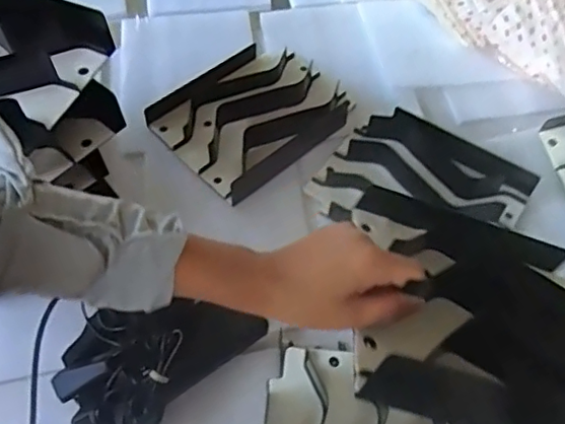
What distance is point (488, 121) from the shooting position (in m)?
0.864

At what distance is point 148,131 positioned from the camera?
83.2 centimetres

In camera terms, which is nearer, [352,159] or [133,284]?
[133,284]

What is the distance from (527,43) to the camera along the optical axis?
85.9 centimetres

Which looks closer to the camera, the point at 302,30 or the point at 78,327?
the point at 78,327

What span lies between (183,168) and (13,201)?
0.461m

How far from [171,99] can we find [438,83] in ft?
1.309

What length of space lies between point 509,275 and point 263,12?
0.659 metres

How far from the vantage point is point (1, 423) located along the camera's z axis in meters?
0.634

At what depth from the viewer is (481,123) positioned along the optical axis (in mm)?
864

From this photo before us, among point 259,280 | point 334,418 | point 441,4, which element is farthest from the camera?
point 441,4

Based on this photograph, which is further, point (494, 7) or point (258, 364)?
point (494, 7)

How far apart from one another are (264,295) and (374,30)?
651 millimetres

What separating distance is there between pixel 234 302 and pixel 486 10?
2.239 ft

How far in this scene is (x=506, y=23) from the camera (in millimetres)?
863

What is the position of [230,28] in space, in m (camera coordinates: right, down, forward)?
(-0.085, -0.301, 0.978)

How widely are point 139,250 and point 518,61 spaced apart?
28.06 inches

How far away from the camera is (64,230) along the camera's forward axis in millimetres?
358

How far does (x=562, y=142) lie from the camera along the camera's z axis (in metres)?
0.798

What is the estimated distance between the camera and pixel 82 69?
61.6cm

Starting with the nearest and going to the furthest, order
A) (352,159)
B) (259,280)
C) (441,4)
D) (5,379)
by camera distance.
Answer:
(259,280), (5,379), (352,159), (441,4)

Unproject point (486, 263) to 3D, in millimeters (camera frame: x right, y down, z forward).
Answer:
(173, 44, 497)

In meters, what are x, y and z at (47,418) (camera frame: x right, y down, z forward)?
(-0.242, 0.213, 0.621)
